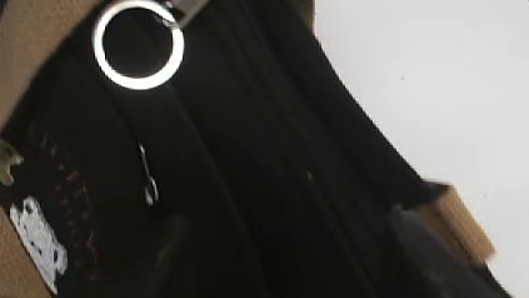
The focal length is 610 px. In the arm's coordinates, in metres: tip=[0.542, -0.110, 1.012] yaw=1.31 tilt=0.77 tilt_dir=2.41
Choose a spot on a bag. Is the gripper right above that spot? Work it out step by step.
Bag: at (210, 248)
Where the gripper would land: (203, 274)
Error right in the picture ≈ 0.002 m
Error up in the picture ≈ 0.007 m
Picture right, in the arm's axes = (cos(yaw), sin(yaw)) = (cos(1.31), sin(1.31)) = (0.258, 0.966)
Picture up, in the arm's axes = (-sin(yaw), cos(yaw)) = (-0.966, 0.258)
Move = error right * picture right + error up * picture up = 0.002 * (0.258, 0.966) + 0.007 * (-0.966, 0.258) = (-0.006, 0.004) m
Target = tip + move = (0.542, -0.110) + (-0.006, 0.004) = (0.536, -0.106) m
Distance to move = sqrt((-0.006)^2 + 0.004^2) = 0.007 m
Lined up (within 0.02 m)? 0.007 < 0.02, so yes
